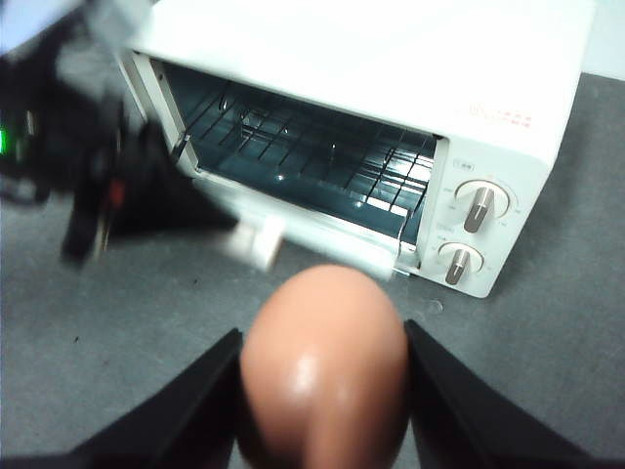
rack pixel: [312, 157]
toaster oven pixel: [391, 59]
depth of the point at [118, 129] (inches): 10.9
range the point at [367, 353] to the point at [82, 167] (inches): 9.4
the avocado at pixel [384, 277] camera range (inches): Not found.
